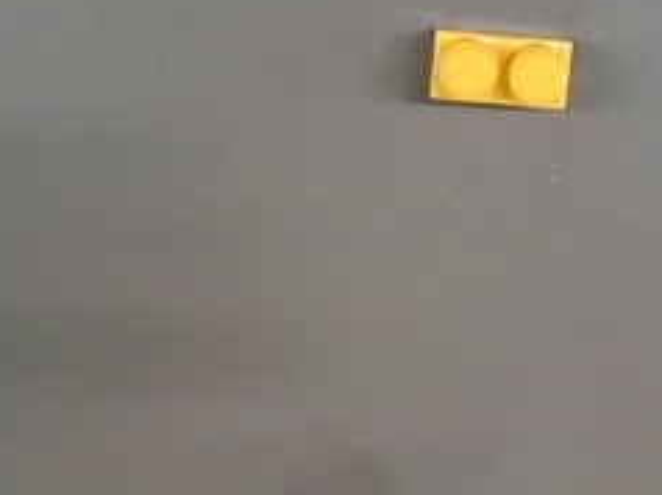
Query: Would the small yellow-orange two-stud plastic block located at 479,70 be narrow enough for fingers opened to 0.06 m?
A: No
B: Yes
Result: B
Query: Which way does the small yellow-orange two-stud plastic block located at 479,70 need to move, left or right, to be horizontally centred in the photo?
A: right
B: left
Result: B
